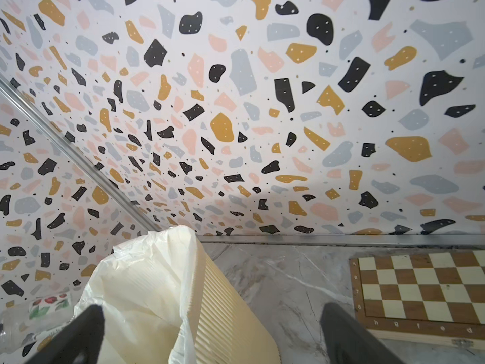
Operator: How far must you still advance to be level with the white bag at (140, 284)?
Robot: 0.243 m
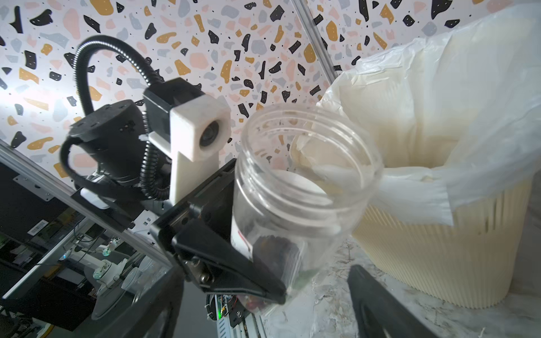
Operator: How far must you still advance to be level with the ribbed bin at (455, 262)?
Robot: 0.087 m
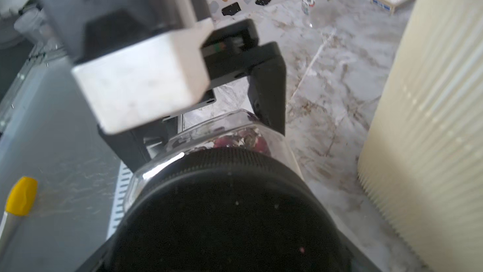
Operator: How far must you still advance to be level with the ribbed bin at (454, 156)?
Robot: 0.060 m
